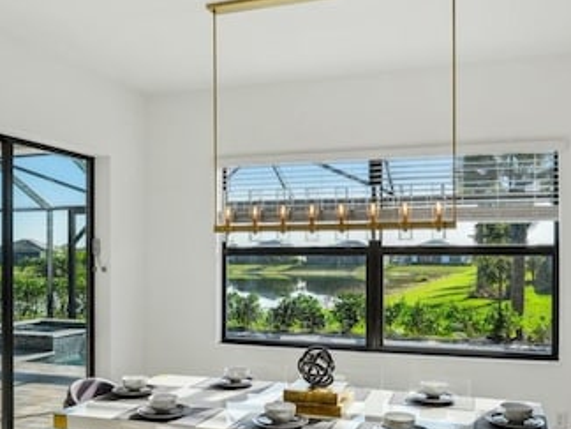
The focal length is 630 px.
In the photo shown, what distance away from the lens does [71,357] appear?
4.50m

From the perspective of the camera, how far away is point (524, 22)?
3.70m

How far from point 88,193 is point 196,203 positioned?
83 centimetres

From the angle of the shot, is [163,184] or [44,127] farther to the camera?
[163,184]

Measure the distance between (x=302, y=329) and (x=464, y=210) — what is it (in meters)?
1.51

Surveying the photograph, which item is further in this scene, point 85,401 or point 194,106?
point 194,106

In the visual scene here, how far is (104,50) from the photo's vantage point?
418cm

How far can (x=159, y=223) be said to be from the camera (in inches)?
204

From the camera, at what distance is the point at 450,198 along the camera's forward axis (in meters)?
4.17

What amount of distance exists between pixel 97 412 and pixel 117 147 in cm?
247

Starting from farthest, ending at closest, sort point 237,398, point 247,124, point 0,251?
point 247,124 > point 0,251 > point 237,398

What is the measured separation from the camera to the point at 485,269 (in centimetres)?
442

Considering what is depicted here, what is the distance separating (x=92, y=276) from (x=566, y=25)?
3566 millimetres

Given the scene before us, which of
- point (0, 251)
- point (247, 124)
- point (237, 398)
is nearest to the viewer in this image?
point (237, 398)

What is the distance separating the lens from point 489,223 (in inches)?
174

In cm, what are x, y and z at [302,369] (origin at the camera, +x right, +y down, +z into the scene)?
(8, 76, 306)

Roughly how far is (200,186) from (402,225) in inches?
94.5

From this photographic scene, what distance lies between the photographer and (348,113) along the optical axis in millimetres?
4736

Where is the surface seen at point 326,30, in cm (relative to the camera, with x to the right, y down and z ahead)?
(24, -107, 384)

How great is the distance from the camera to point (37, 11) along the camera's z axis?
11.6ft

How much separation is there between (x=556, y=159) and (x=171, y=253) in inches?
115

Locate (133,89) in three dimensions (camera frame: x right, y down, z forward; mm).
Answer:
(-1207, -979, 5093)
